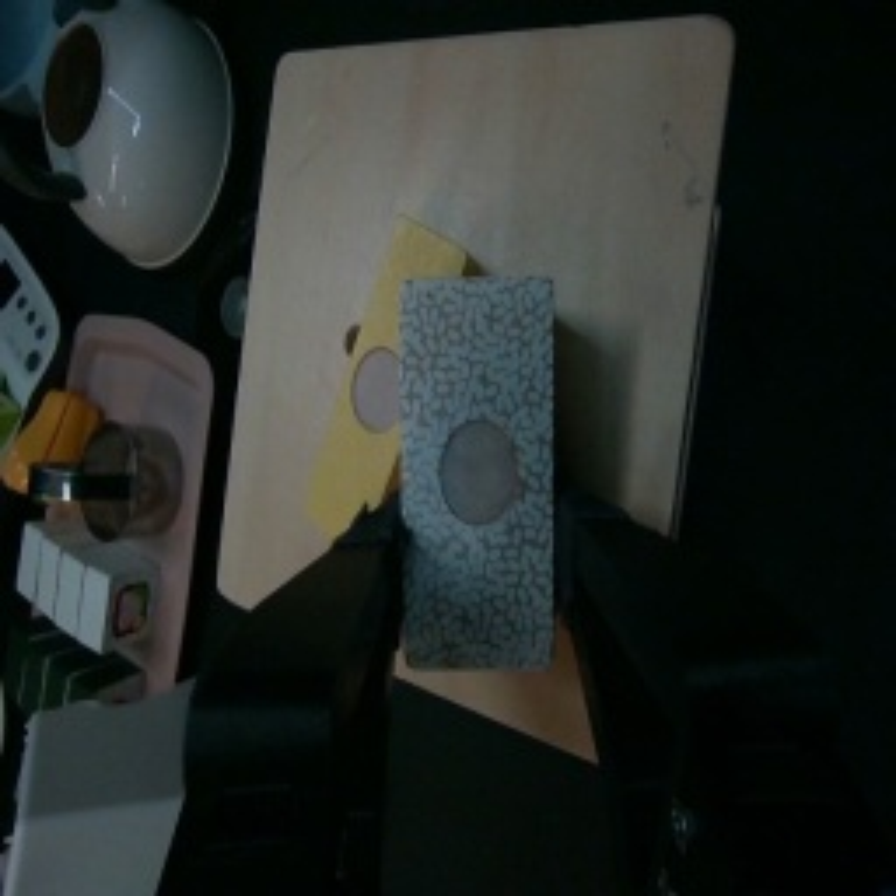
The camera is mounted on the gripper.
What's the minimum gripper opening that fits around the rice packet at pixel <477, 456> (inches)? 1.3 inches
Which is the more faraway one, the drawer at pixel <645, 211> or the rice packet at pixel <477, 456>? The drawer
